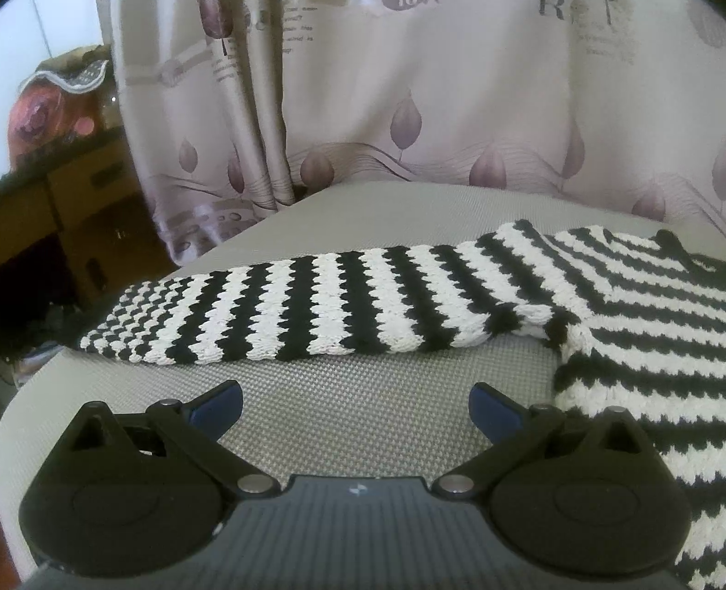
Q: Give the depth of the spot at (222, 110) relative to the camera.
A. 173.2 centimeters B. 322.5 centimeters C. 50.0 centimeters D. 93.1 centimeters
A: C
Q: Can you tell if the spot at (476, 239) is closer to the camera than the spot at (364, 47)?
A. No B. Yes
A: B
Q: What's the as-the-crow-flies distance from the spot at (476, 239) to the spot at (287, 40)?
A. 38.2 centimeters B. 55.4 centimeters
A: A
